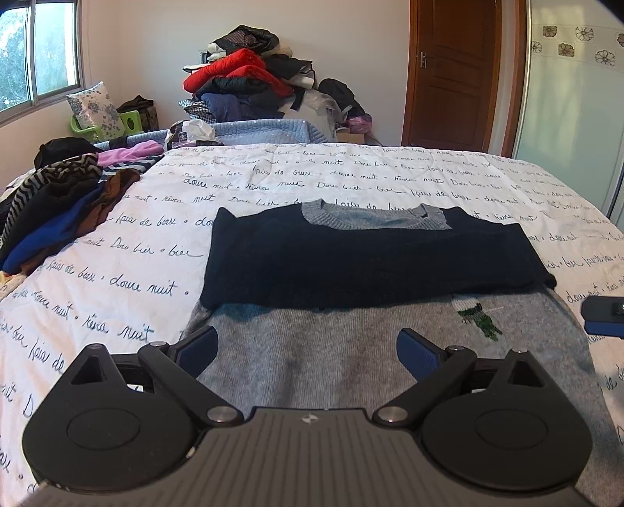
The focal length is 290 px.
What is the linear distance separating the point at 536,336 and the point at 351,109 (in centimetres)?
215.9

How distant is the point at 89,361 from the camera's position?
72mm

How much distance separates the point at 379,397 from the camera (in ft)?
0.63

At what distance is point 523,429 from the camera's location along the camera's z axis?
0.04 m

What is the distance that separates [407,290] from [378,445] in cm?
23.9

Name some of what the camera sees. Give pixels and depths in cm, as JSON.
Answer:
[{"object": "small grey knit sweater", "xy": [331, 363], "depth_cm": 21.7}, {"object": "green motif", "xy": [481, 321], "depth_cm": 24.2}, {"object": "wooden door", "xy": [452, 70], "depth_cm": 187.5}]

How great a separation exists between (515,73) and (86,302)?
1.90m

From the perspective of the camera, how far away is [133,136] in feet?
3.24

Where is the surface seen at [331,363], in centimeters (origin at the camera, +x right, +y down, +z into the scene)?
(1.8, 7.9, 21.7)

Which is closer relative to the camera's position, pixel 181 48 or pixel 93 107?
pixel 93 107

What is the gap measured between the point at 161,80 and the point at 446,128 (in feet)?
8.64

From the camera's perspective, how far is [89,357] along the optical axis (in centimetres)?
7.3

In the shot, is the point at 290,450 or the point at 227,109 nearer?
the point at 290,450

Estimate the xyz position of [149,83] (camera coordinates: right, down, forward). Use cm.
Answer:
(-146.8, -165.0, 201.6)

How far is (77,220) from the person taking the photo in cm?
37.0

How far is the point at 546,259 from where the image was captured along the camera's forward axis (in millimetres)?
318

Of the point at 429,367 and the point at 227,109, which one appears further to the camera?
the point at 227,109

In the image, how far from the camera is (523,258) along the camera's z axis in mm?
298
